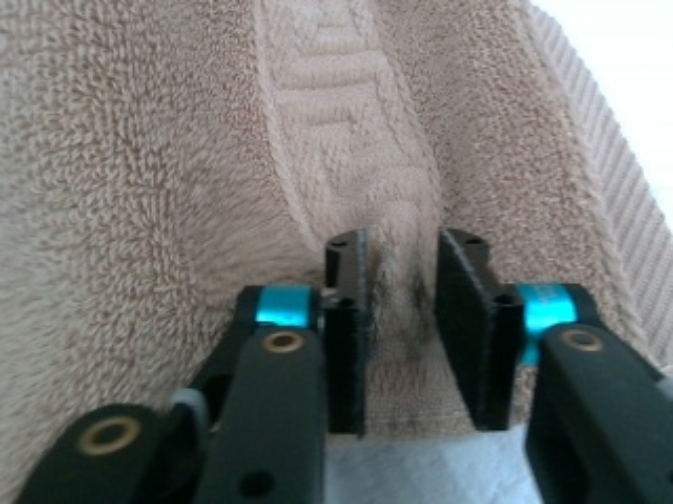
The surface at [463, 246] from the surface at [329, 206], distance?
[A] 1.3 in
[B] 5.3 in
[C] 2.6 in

[C]

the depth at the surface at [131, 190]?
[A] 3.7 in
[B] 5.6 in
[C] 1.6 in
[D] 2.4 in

[B]

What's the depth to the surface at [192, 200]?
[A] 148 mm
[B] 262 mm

[A]

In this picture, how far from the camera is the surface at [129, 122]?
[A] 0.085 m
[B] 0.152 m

[B]

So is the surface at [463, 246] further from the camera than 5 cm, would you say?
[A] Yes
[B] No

[A]

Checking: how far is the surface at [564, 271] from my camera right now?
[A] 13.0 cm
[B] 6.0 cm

[A]

